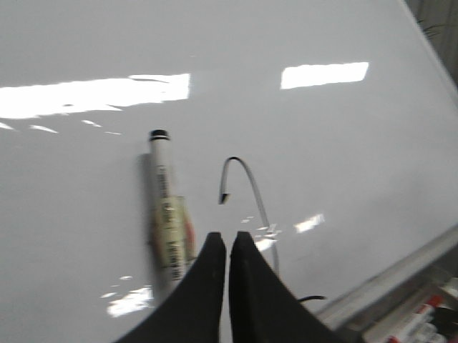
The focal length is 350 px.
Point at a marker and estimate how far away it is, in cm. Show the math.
Location: (169, 230)
Edge pixels: (167, 133), (173, 280)
Span in pixels = sqrt((173 - 167)^2 + (280 - 133)^2) = 147 px
Actual span ≈ 10.6 cm
Depth = focal length * actual span / span in pixels = 350 * 10.6 / 147 = 25.2 cm
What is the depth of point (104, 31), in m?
0.299
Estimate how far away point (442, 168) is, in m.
0.495
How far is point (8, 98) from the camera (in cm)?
24.2
